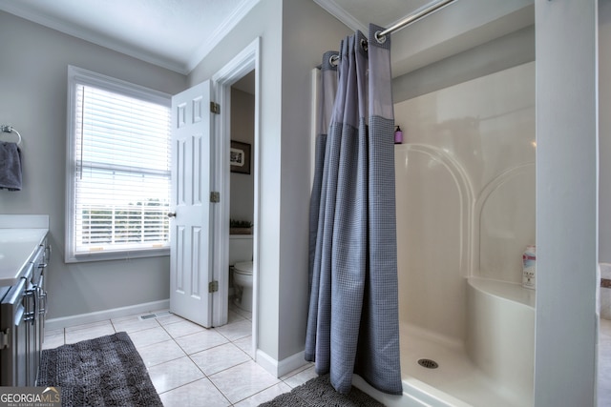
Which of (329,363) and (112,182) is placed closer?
(329,363)

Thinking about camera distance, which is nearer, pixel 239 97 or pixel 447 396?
pixel 447 396

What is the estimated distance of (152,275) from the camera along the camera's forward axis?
8.37ft

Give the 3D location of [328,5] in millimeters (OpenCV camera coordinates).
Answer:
(159, -1346, 1799)

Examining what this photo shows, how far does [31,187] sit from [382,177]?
2.55 m

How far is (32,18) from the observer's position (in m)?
2.01

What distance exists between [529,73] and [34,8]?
3.41 meters

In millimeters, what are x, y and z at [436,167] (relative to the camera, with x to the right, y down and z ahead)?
(953, -263, 1927)

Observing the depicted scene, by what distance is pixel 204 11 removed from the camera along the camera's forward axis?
1953mm

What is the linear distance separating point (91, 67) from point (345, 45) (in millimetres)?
2205

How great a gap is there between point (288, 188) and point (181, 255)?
1426 mm

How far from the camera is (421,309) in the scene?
1.97m

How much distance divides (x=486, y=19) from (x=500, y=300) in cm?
158

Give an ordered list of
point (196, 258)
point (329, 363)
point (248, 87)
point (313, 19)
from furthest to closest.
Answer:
point (248, 87) > point (196, 258) > point (313, 19) > point (329, 363)

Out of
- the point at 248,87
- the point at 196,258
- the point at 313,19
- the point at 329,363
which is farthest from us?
the point at 248,87

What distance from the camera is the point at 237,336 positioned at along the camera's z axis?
2053mm

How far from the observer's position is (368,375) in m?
1.38

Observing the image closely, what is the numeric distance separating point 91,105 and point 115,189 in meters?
0.73

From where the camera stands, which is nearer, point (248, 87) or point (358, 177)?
point (358, 177)

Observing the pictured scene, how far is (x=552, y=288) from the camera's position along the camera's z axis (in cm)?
84

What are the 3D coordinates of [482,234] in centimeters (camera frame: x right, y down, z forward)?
(116, 20, 174)

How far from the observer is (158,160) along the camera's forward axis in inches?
103

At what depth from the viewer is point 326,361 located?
1425mm
